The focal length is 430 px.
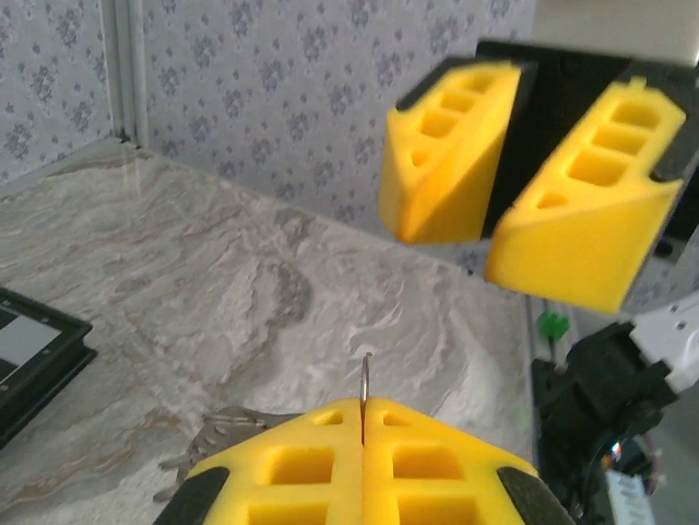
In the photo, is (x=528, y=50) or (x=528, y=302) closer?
(x=528, y=50)

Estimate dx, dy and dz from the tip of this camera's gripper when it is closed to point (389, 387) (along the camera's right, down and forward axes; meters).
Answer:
(0.037, 0.102, 0.380)

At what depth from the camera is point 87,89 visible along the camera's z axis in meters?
0.670

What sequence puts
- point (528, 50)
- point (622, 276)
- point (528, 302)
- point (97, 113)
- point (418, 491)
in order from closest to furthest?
point (418, 491) → point (622, 276) → point (528, 50) → point (528, 302) → point (97, 113)

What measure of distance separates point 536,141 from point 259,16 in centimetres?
60.9

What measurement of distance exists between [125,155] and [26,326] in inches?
15.65

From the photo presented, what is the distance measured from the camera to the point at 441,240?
124 mm

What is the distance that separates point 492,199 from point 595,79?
0.156 feet

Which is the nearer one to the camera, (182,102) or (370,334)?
(370,334)

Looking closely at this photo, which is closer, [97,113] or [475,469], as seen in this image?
[475,469]

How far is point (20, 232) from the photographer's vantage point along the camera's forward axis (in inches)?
19.91

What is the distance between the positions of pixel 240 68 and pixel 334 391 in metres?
0.520

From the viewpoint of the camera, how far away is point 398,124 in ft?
0.380

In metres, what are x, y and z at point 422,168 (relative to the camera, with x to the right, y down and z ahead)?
(0.016, -0.022, 0.103)

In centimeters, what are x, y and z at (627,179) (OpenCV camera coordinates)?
(5.7, -1.7, 8.9)

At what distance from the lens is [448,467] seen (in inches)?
2.75

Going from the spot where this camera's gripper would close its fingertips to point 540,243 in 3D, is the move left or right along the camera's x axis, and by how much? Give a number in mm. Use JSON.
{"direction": "right", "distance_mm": 37}

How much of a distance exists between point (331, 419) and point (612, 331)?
416 millimetres

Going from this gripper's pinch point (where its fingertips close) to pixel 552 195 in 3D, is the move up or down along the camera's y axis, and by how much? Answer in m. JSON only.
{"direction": "up", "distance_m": 0.049}

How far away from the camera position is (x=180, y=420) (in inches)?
15.20

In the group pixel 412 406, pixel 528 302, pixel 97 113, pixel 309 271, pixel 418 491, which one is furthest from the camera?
pixel 97 113

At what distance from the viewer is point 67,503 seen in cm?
31.7

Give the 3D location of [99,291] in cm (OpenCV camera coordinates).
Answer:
(-28.2, 3.1, 47.0)

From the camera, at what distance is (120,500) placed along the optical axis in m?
0.327

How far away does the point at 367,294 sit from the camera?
58.0cm

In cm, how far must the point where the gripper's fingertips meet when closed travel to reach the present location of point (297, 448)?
2.5

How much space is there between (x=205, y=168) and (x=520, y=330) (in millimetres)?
610
